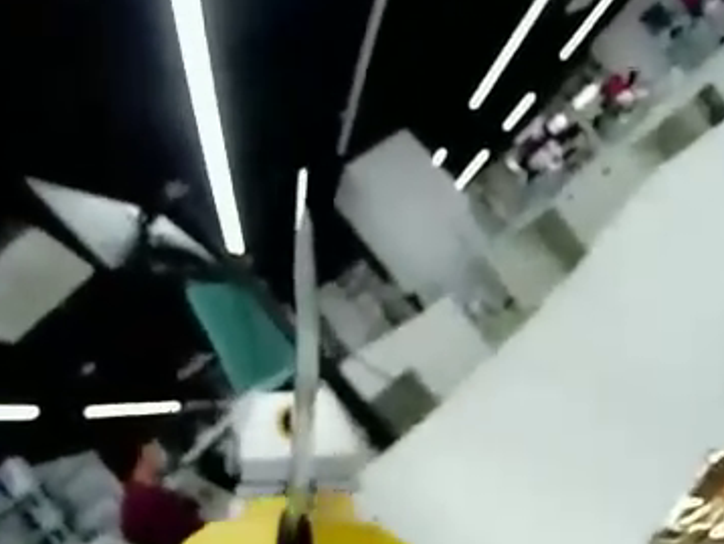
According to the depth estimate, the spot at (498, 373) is 0.544 metres from the camera.
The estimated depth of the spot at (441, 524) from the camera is 0.283 metres.
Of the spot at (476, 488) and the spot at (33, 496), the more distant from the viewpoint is the spot at (33, 496).
